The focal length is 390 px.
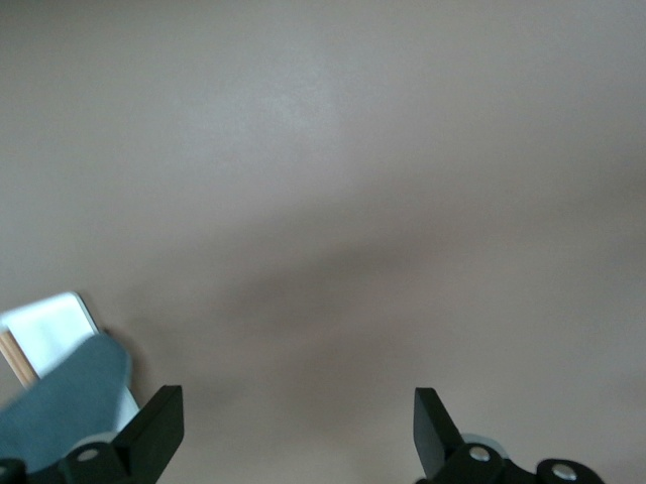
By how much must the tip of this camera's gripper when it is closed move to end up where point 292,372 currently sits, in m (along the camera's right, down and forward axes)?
(-0.038, 0.117, 0.390)

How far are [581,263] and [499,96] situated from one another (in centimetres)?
26.7

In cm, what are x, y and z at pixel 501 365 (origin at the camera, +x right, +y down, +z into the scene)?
(26.2, 17.9, 58.2)

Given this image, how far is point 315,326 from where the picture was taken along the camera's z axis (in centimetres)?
54.1

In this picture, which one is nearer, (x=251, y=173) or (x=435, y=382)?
(x=251, y=173)

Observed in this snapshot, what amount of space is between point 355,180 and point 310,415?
347 millimetres

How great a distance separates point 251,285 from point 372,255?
166mm

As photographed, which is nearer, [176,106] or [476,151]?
[176,106]

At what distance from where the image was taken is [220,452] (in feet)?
1.888

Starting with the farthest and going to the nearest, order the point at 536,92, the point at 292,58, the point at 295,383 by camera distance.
1. the point at 295,383
2. the point at 536,92
3. the point at 292,58

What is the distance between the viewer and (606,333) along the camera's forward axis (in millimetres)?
584

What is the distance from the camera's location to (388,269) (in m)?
0.530

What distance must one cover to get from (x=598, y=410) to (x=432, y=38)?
0.615 m

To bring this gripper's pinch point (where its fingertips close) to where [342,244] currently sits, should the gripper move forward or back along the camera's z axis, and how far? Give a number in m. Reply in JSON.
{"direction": "forward", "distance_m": 0.352}

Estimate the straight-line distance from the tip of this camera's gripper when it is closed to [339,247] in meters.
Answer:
0.359

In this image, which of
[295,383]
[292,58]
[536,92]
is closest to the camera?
[292,58]

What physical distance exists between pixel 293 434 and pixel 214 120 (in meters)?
0.452

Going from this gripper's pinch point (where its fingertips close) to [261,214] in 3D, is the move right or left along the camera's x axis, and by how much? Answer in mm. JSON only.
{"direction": "left", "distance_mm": 71}

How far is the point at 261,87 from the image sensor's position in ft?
1.514

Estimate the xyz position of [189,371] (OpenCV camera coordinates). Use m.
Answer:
(-0.190, 0.174, 0.540)

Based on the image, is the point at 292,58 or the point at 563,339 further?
the point at 563,339

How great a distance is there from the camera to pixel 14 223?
1.554 ft

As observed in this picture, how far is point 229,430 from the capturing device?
22.36 inches

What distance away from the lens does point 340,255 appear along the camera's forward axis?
20.45 inches

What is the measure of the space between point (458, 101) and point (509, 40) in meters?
0.092

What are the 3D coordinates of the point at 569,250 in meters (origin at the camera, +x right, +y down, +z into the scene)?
(0.343, 0.006, 0.547)

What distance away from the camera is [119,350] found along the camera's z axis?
0.525 m
